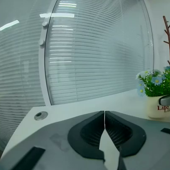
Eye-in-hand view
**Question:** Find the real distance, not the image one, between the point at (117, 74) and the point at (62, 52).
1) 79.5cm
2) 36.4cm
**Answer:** 2

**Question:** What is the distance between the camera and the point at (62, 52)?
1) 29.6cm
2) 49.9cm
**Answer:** 1

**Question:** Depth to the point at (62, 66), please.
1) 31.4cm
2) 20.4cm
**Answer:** 1

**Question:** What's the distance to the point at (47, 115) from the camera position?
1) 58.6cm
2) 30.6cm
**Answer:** 2

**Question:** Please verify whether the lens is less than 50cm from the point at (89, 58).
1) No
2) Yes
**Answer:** 2

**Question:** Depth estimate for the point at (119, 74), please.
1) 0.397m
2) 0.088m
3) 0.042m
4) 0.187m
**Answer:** 1

